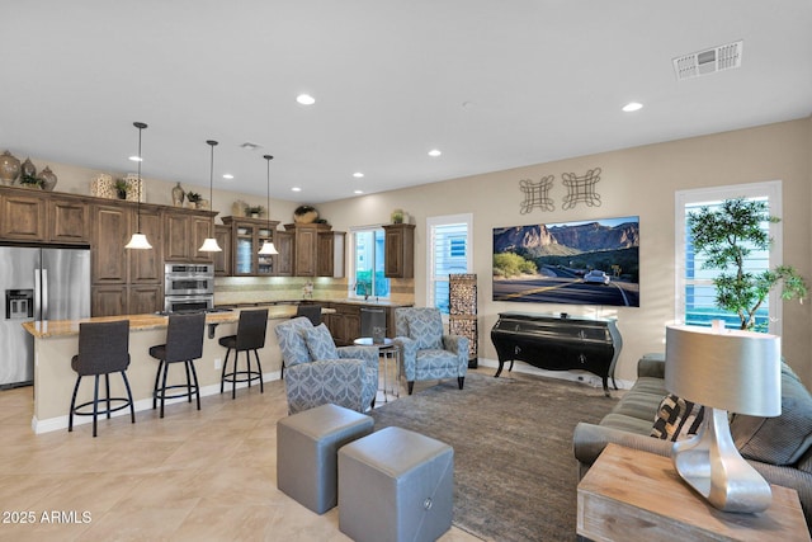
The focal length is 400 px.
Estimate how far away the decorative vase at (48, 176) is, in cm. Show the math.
Opposite edges: (48, 165), (48, 190)
True span ≈ 31.9 cm
Span in the image = 190 - 165 = 25 px
Depth = focal length × true span / span in the image = 400 × 31.9 / 25 = 510.4 cm
